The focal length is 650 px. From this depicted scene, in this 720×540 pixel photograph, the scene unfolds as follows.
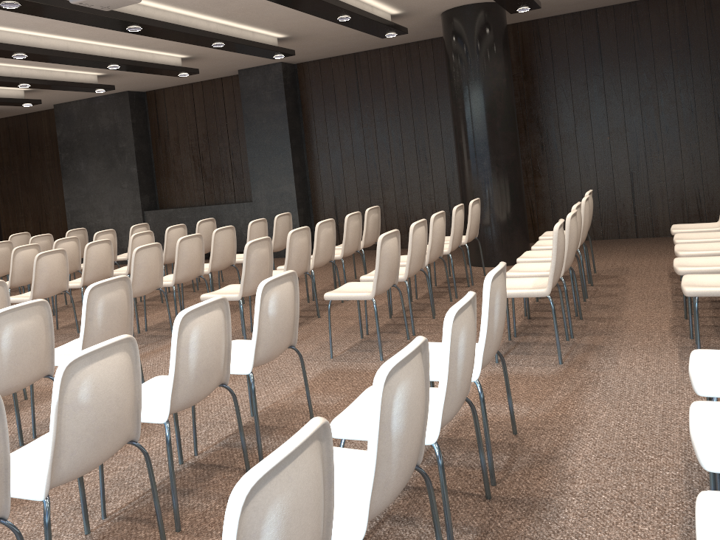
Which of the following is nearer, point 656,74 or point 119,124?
point 656,74

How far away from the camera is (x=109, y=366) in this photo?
238 centimetres

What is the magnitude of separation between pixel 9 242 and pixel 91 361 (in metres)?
7.36

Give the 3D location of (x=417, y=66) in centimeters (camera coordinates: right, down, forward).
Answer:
(87, -308, 948)

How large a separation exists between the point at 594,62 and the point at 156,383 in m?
7.45

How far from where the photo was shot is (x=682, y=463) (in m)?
2.92

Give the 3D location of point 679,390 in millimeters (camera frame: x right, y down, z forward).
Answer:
(1748, 651, 3665)

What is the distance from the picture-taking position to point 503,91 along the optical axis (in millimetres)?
7493

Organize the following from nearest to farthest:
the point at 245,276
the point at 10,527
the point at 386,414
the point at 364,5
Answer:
1. the point at 386,414
2. the point at 10,527
3. the point at 245,276
4. the point at 364,5

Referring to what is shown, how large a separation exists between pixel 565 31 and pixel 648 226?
9.44 ft

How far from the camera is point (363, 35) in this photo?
850 cm

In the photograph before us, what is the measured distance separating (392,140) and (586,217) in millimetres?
4593

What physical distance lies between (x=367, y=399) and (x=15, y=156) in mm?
13235

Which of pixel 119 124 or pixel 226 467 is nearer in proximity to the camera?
pixel 226 467

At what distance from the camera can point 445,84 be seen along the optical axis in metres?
9.36

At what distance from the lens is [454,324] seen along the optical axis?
2.34 meters

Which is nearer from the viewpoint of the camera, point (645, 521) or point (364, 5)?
point (645, 521)

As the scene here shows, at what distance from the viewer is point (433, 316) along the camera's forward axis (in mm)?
5763

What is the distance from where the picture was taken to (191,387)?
290 centimetres

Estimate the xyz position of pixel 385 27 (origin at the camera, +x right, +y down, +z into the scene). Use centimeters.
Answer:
(29, -274, 705)

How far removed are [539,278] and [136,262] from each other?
346 centimetres

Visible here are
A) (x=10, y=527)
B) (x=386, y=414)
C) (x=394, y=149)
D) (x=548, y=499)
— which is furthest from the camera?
(x=394, y=149)

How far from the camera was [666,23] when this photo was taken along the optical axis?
8.00 metres
